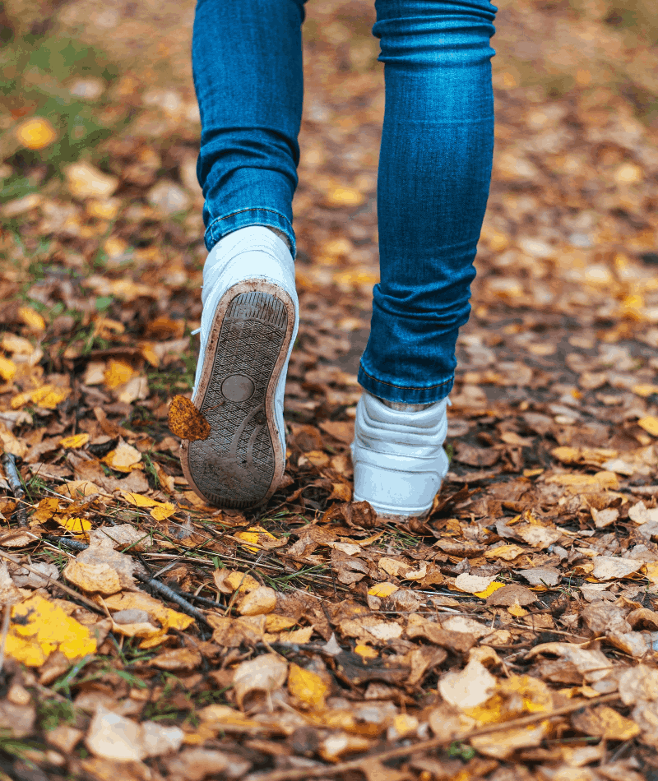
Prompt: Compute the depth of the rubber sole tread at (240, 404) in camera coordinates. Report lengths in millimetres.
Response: 1055

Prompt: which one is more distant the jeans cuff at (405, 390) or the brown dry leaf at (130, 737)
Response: jeans cuff

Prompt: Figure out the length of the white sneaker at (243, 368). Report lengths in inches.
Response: 10.9

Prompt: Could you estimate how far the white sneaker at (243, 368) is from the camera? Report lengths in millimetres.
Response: 1034

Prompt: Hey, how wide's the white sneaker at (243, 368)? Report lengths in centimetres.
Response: 8.7

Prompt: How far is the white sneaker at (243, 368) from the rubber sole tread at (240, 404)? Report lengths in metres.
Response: 0.041

